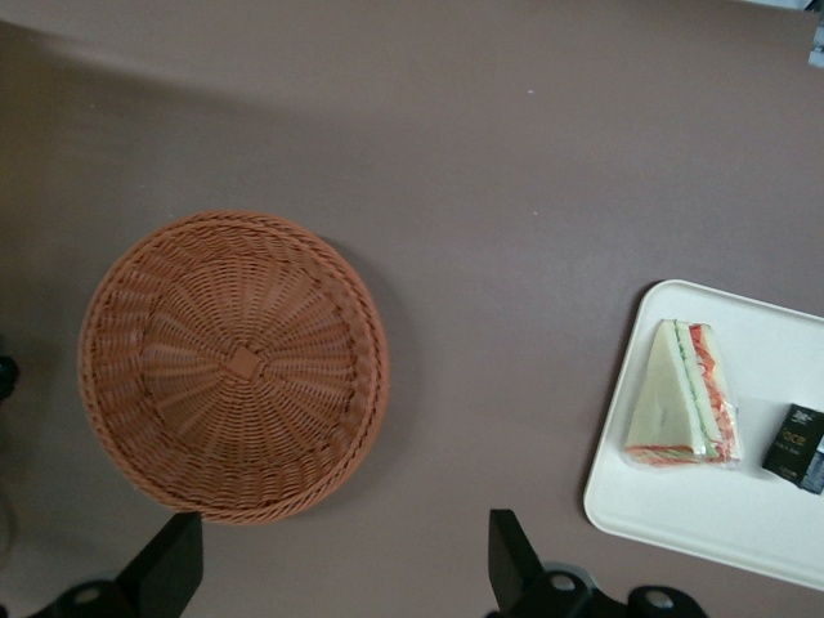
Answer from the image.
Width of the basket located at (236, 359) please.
~29.0 cm.
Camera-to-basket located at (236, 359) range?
~50.7 cm.
